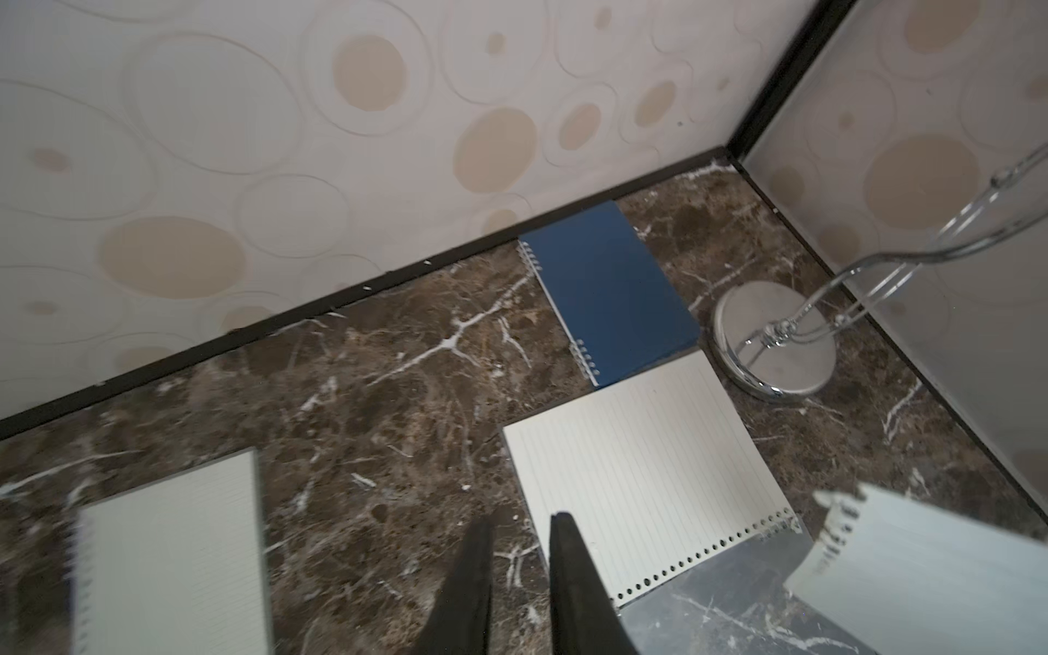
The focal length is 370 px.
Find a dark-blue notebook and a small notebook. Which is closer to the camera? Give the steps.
Dark-blue notebook: at (606, 290), depth: about 46.3 cm
Small notebook: at (170, 561), depth: about 33.1 cm
Comparison: 33.1 < 46.3
Answer: small notebook
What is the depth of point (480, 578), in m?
0.072
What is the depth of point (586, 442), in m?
0.396
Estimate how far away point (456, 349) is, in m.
0.431
